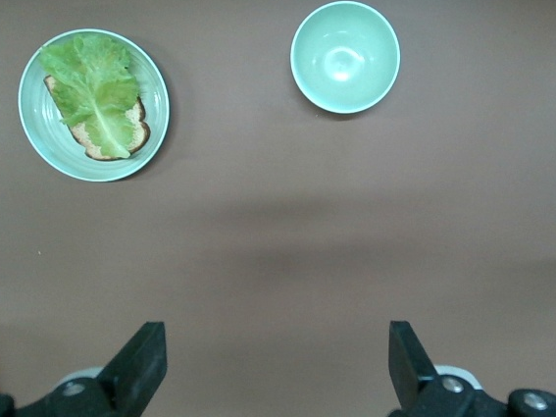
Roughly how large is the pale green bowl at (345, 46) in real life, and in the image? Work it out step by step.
Physical size ≈ 13.6 cm
Opposite edges: (345, 1), (345, 113)
Size in the image = 113 − 1 = 112 px
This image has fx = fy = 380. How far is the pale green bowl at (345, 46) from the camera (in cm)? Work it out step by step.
Distance = focal length × physical size / size in the image = 380 × 13.6 / 112 = 46.1 cm
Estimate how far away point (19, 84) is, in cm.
52.2
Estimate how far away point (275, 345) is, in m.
0.568
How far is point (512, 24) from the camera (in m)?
0.514
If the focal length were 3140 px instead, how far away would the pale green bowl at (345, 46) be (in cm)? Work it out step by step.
Distance = focal length × physical size / size in the image = 3140 × 13.6 / 112 = 381.3 cm
